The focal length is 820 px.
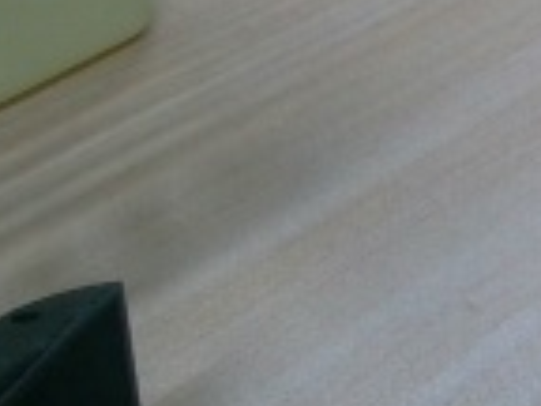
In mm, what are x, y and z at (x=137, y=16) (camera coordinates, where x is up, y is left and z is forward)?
(29, 20, 140)

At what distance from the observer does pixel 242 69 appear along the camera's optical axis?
137 millimetres

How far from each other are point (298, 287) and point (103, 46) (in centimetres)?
5.5

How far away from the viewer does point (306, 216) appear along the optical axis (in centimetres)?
11.8

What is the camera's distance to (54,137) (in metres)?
0.135

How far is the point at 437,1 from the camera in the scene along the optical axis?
141mm

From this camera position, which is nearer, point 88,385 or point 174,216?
point 88,385

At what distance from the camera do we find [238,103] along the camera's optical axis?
0.133 meters

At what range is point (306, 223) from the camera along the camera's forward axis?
11.7cm

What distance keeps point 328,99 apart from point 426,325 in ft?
0.140

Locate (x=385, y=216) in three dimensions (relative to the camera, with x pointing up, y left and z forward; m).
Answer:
(-0.002, -0.016, 0.116)

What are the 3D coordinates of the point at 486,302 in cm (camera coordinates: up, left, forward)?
(-1.3, -2.8, 10.5)

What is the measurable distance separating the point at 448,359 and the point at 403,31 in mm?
60

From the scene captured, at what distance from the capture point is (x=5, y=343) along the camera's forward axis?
77 mm

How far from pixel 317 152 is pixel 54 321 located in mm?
55

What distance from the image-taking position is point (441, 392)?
0.098 m

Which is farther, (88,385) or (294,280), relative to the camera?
(294,280)

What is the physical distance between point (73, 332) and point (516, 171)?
2.66 inches

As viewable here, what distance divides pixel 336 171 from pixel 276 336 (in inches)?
1.09

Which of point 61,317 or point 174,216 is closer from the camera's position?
point 61,317

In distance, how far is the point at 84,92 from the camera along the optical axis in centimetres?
14.0
